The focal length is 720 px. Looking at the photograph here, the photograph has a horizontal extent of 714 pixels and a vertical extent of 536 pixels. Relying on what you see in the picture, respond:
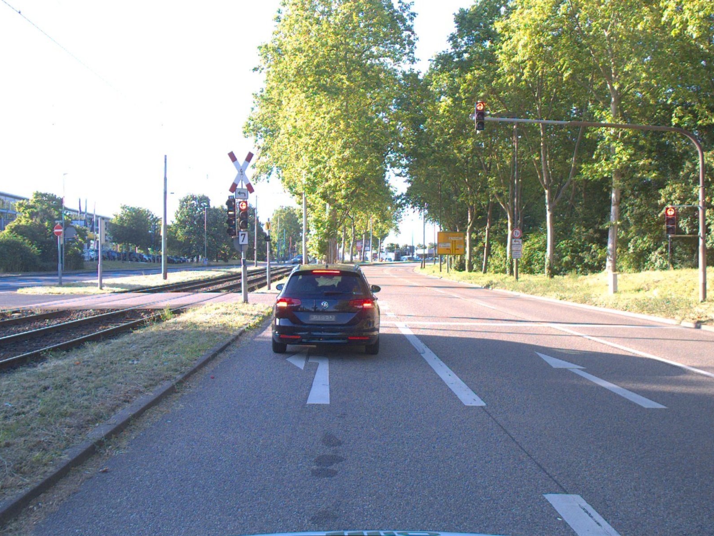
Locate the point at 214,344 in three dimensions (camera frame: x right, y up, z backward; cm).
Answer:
(-242, -124, -1219)

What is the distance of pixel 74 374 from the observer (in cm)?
883

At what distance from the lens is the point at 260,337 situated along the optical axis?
1449 cm

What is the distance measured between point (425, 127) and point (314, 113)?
15.2 metres

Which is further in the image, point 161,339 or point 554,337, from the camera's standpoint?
point 554,337

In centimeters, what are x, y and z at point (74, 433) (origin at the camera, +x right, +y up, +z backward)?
(-233, -130, -592)

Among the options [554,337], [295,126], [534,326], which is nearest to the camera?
[554,337]

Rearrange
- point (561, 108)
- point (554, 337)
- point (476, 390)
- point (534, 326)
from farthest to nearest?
1. point (561, 108)
2. point (534, 326)
3. point (554, 337)
4. point (476, 390)

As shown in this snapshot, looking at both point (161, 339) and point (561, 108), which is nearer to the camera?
point (161, 339)

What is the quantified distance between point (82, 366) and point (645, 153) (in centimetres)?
3381

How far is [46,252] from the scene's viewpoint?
77204mm

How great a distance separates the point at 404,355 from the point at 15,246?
65555 mm

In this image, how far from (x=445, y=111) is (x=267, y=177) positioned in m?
21.9

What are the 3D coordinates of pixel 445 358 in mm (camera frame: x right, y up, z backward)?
(1442, -1419, -11862)

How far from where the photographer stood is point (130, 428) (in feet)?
21.0

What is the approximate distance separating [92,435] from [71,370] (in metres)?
3.44

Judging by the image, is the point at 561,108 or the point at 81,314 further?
the point at 561,108

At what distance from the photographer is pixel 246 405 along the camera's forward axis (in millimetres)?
7736

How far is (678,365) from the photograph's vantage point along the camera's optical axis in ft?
37.1

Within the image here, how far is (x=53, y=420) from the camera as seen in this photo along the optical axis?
6213mm

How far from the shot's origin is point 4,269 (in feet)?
218

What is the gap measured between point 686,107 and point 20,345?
126ft

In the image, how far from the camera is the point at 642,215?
42.0m
